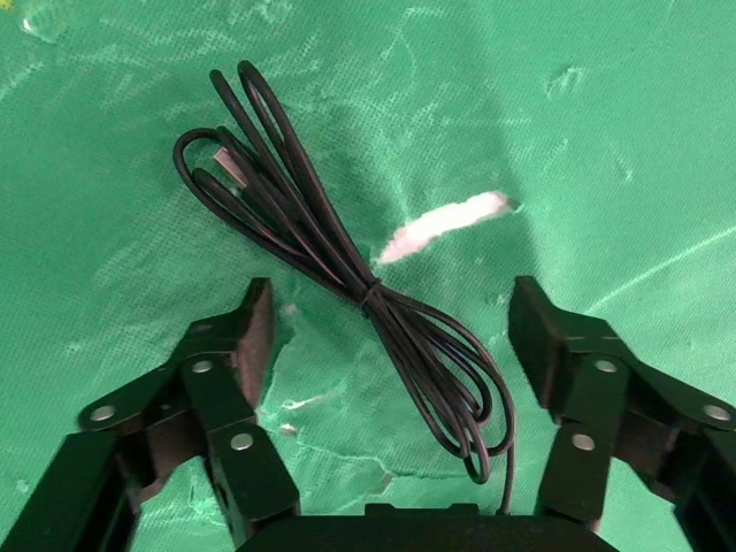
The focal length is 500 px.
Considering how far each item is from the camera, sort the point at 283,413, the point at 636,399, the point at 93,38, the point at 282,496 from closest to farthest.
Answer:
the point at 282,496, the point at 636,399, the point at 93,38, the point at 283,413

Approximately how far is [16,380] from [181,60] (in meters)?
0.11

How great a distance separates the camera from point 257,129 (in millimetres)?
150

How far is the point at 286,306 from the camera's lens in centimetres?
16.4

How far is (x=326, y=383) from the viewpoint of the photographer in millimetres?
171

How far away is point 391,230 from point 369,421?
6.8cm

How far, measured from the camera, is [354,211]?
163mm

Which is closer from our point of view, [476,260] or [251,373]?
[251,373]

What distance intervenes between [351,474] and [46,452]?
0.328 ft

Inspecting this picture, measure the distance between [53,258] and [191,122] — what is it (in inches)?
2.27

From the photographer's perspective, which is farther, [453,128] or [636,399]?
[453,128]

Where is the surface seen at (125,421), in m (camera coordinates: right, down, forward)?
(-0.047, 0.028, 0.096)

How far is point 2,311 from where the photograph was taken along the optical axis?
0.482 feet

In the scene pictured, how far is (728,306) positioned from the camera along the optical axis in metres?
0.20

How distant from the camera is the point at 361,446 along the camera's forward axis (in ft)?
0.58

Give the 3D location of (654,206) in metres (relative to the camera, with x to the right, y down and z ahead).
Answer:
(0.106, -0.026, 0.185)

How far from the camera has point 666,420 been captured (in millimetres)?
102
